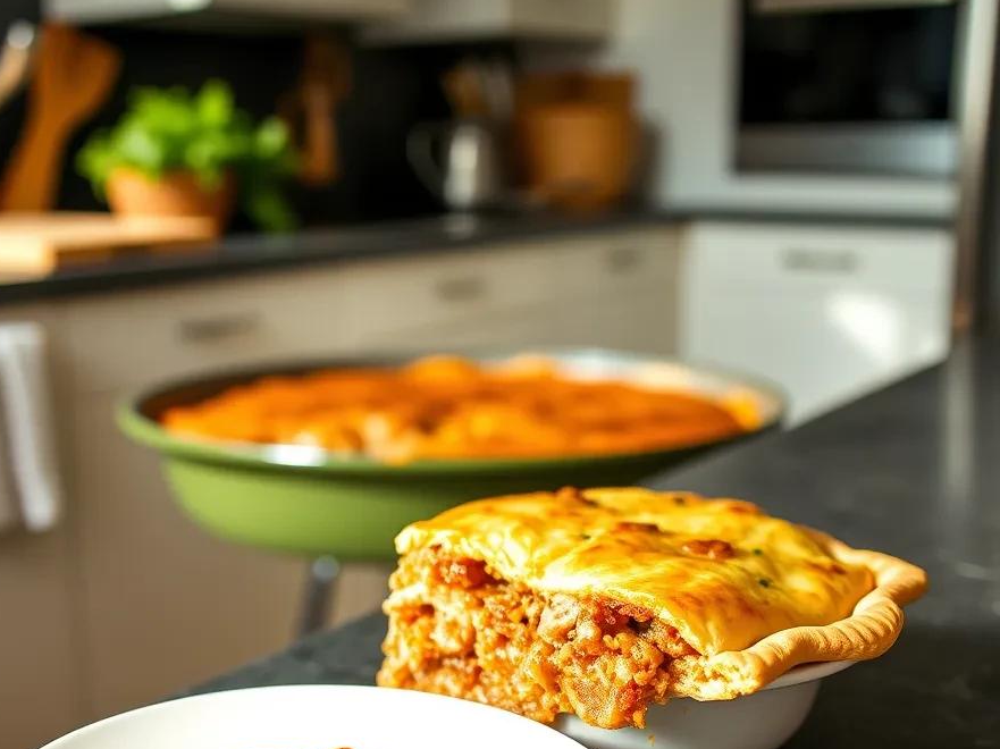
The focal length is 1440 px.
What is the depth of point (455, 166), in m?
3.930
